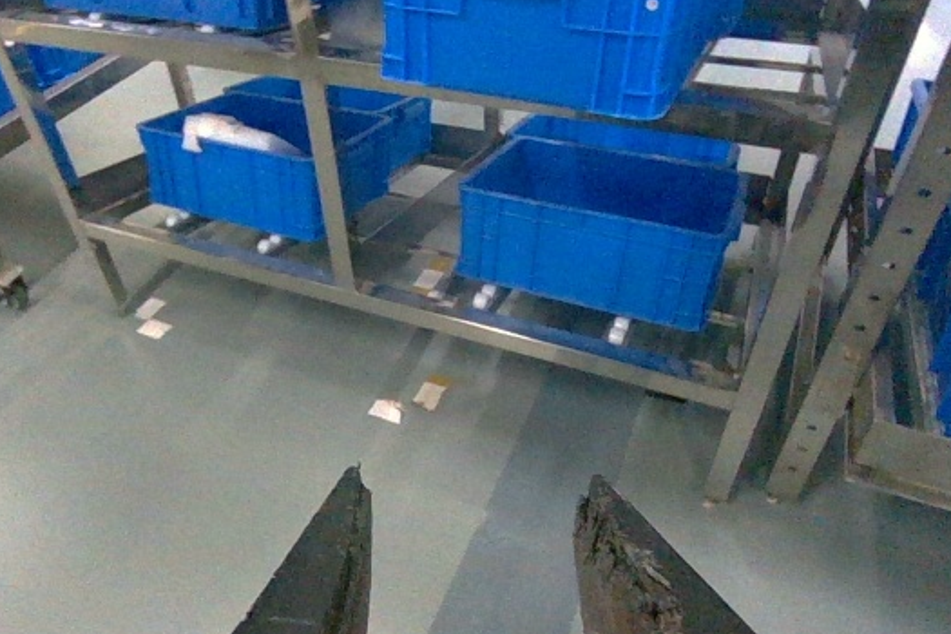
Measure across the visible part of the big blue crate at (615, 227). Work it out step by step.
Actual size ≈ 41.0 cm
Endpoints: (461, 193), (723, 252)
Size in the image = sqrt((723 - 461)^2 + (252 - 193)^2) = 269 px
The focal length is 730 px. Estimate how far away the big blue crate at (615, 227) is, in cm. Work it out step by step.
Distance = focal length * actual size / size in the image = 730 * 41.0 / 269 = 111.3 cm
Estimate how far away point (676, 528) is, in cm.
117.5
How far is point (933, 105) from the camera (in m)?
0.745
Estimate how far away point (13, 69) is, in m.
1.285
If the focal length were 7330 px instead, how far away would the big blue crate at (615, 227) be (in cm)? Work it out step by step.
Distance = focal length * actual size / size in the image = 7330 * 41.0 / 269 = 1117.2 cm
